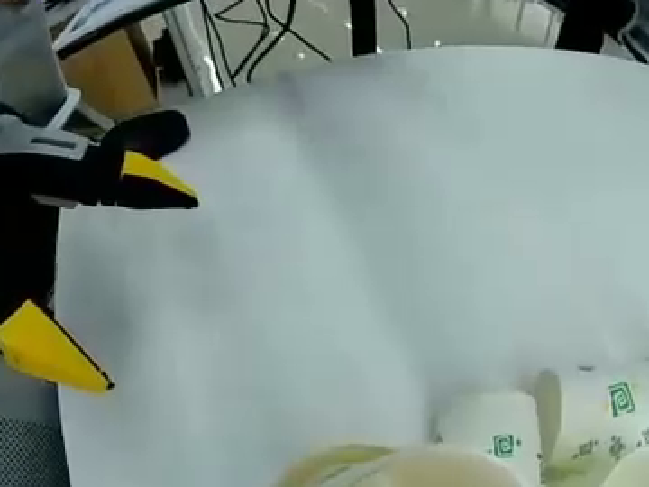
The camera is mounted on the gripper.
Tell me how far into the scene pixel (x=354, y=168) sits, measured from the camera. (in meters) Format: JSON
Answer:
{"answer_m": 0.299}
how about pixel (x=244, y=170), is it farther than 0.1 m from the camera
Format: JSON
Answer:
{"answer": true}
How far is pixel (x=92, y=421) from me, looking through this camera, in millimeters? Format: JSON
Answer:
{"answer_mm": 192}
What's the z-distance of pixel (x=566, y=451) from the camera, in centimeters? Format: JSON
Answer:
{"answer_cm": 12.9}
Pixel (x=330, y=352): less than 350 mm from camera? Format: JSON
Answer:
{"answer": true}
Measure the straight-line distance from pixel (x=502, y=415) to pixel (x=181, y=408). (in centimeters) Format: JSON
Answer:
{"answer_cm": 17.8}
